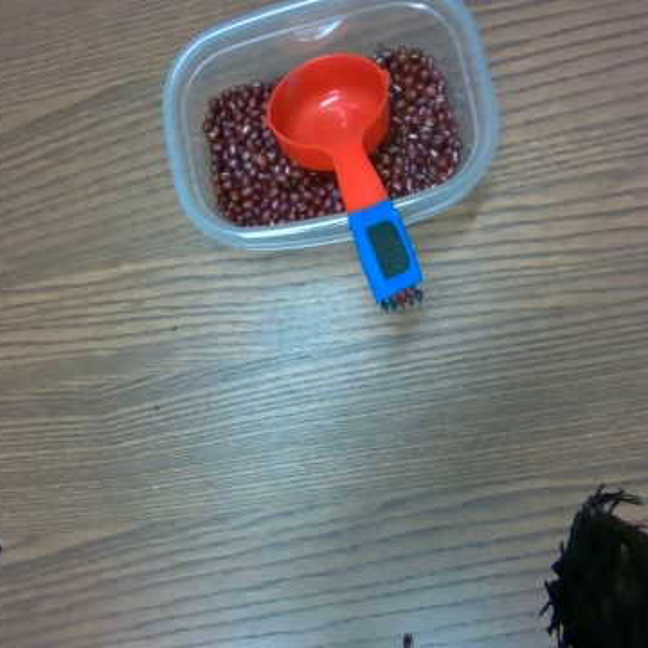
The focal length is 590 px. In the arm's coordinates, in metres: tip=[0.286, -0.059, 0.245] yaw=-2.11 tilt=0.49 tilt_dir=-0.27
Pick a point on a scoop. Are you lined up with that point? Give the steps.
Scoop: pixel (328, 110)
Going straight down, the gripper lands at: (349, 399)
Error right in the picture ≈ -0.010 m
Error up in the picture ≈ 0.165 m
Picture right, in the arm's axes = (cos(yaw), sin(yaw)) = (cos(-2.11), sin(-2.11)) = (-0.513, -0.858)
Picture up, in the arm's axes = (-sin(yaw), cos(yaw)) = (0.858, -0.513)
Move = error right * picture right + error up * picture up = -0.010 * (-0.513, -0.858) + 0.165 * (0.858, -0.513) = (0.147, -0.076) m
Goal = tip + move = (0.286, -0.059) + (0.147, -0.076) = (0.433, -0.135) m
Length of the move = sqrt(0.147^2 + (-0.076)^2) = 0.165 m
Lined up (within 0.02 m)? 0.165 >= 0.02, so no
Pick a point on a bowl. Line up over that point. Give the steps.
Bowl: pixel (267, 42)
Going straight down, the gripper lands at: (349, 399)
Error right in the picture ≈ -0.039 m
Error up in the picture ≈ 0.189 m
Picture right, in the arm's axes = (cos(yaw), sin(yaw)) = (cos(-2.11), sin(-2.11)) = (-0.513, -0.858)
Picture up, in the arm's axes = (-sin(yaw), cos(yaw)) = (0.858, -0.513)
Move = error right * picture right + error up * picture up = -0.039 * (-0.513, -0.858) + 0.189 * (0.858, -0.513) = (0.182, -0.063) m
Goal = tip + move = (0.286, -0.059) + (0.182, -0.063) = (0.468, -0.122) m
Length of the move = sqrt(0.182^2 + (-0.063)^2) = 0.193 m
Lined up before moving (within 0.02 m)? 0.193 >= 0.02, so no
